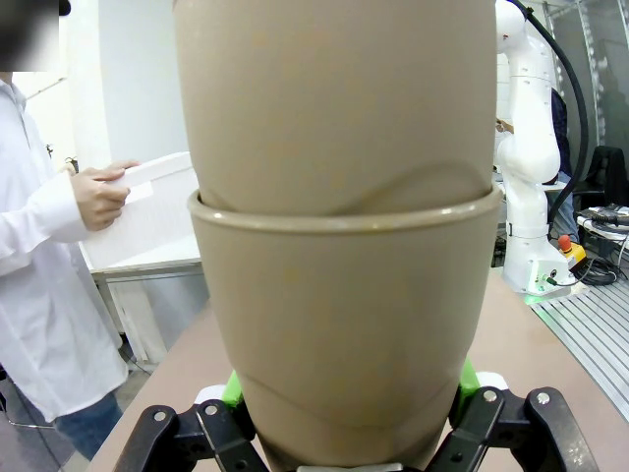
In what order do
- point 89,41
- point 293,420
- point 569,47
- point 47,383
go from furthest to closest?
point 569,47
point 89,41
point 47,383
point 293,420

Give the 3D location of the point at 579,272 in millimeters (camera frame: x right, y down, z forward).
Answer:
(751, 88, 814)

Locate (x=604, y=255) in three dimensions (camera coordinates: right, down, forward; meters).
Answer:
(0.952, 0.044, 0.892)

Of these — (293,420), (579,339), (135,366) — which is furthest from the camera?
(135,366)

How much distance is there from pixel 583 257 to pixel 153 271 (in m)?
1.415

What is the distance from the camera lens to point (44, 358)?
0.426 m

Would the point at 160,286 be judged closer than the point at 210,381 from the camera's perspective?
No

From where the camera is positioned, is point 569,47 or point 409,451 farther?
point 569,47

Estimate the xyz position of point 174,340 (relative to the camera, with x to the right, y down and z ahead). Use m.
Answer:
(-0.880, 0.620, 2.062)

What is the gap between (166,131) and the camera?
7.843 feet

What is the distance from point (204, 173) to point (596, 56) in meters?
4.177

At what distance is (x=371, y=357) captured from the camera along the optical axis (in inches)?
2.69

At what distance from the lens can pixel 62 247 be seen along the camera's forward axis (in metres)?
0.499

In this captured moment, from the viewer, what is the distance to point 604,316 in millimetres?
623

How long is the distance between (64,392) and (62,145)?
107.22 inches

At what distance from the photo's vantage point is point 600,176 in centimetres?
225.4

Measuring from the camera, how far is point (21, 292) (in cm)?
40.1

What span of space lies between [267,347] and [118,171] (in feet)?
1.621

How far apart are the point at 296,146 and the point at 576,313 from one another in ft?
2.924

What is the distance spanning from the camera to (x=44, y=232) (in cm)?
39.7

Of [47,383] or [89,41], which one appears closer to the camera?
[47,383]

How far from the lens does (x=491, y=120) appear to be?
2.41 inches

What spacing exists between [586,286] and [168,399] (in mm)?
1000
